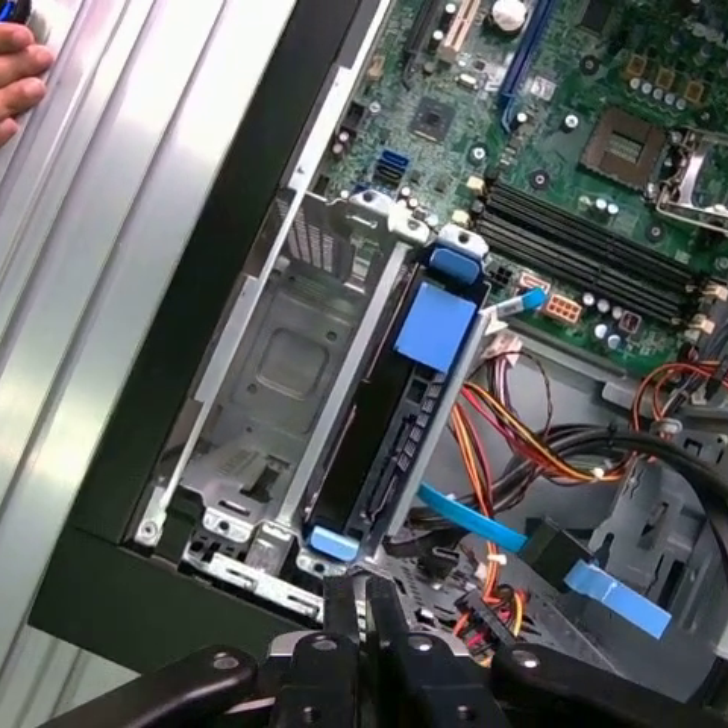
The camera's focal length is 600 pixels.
Estimate the camera's range to the blue clip at (x=332, y=542). 8.0 inches
More than 1.3 inches wide: is that true of the blue-tabbed bracket at (x=437, y=322)? Yes or no? no
I want to know how far the blue-tabbed bracket at (x=437, y=322) is from the camera. 8.2 inches
How far are the blue clip at (x=332, y=542) and the blue-tabbed bracket at (x=437, y=322) from each other? 3.3 inches
What's the depth to the disk at (x=381, y=440)? 8.3 inches
